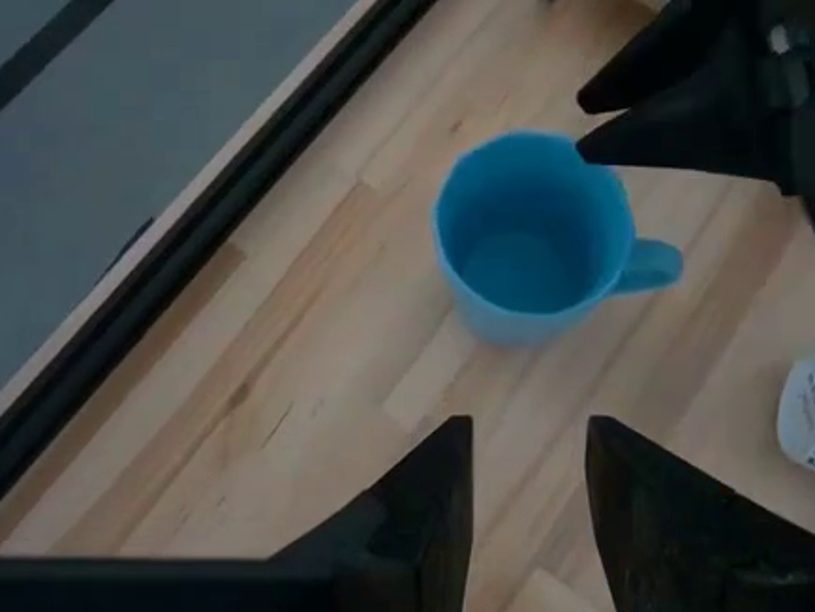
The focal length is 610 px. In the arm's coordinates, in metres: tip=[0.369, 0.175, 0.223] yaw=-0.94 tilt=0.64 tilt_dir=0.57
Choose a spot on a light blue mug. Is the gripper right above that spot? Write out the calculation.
Light blue mug: at (526, 239)
Spot straight below the gripper: (489, 503)
Offset right in the picture: about 0.022 m
Offset up in the picture: about 0.146 m
Picture right, in the arm's axes = (cos(yaw), sin(yaw)) = (cos(-0.94), sin(-0.94)) = (0.590, -0.808)
Picture up, in the arm's axes = (-sin(yaw), cos(yaw)) = (0.808, 0.590)
Move = offset right * picture right + offset up * picture up = 0.022 * (0.590, -0.808) + 0.146 * (0.808, 0.590) = (0.131, 0.068) m
Target = tip + move = (0.369, 0.175) + (0.131, 0.068) = (0.500, 0.243) m
Length of the move = sqrt(0.131^2 + 0.068^2) = 0.148 m
Lined up (within 0.02 m)? 0.148 >= 0.02, so no
